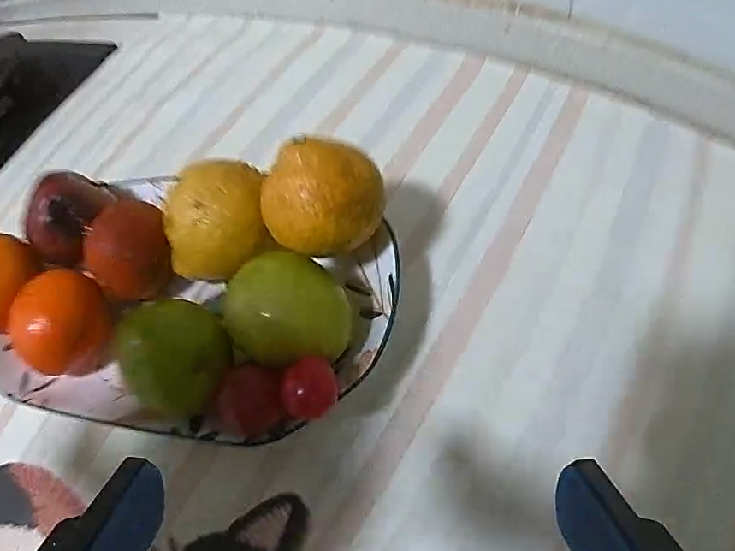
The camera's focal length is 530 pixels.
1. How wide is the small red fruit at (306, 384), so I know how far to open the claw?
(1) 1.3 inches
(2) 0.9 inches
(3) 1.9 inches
(2) 0.9 inches
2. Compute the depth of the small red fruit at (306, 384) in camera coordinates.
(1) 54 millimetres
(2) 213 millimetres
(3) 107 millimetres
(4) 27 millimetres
(2) 213 millimetres
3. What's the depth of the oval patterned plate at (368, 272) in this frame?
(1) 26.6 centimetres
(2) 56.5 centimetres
(1) 26.6 centimetres
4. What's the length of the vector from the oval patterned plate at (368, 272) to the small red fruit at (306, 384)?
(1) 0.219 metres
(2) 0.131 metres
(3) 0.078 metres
(3) 0.078 metres
